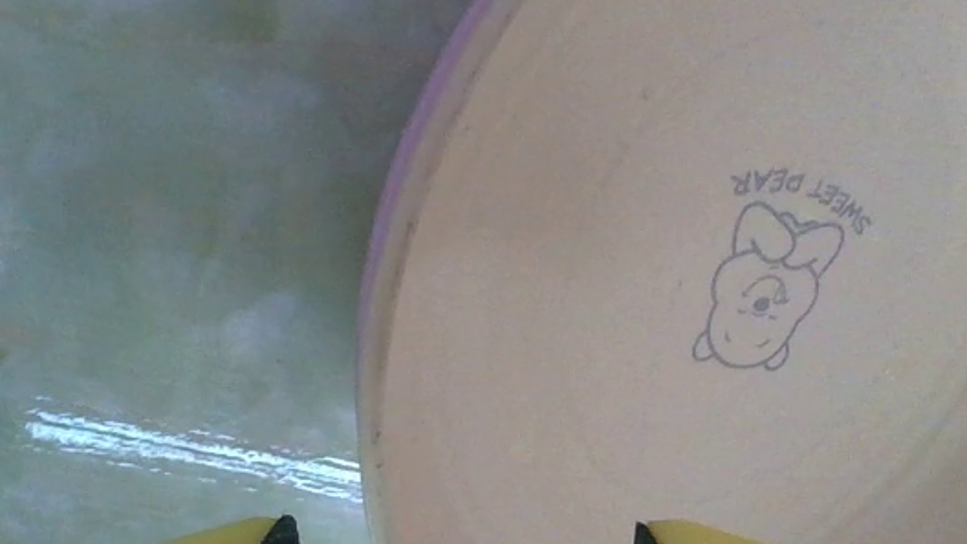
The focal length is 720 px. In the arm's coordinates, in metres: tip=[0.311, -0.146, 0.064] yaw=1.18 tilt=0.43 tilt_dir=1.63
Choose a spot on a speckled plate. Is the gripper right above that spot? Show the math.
Speckled plate: at (704, 262)
Spot straight below the gripper: (366, 355)
Error right in the picture: about 0.071 m
Error up in the picture: about 0.015 m
Picture right, in the arm's axes = (cos(yaw), sin(yaw)) = (cos(1.18), sin(1.18)) = (0.381, 0.925)
Picture up, in the arm's axes = (-sin(yaw), cos(yaw)) = (-0.925, 0.381)
Move = error right * picture right + error up * picture up = 0.071 * (0.381, 0.925) + 0.015 * (-0.925, 0.381) = (0.013, 0.071) m
Target = tip + move = (0.311, -0.146) + (0.013, 0.071) = (0.324, -0.075) m
Distance to move = sqrt(0.013^2 + 0.071^2) = 0.072 m
Lined up (within 0.02 m)? 0.072 >= 0.02, so no
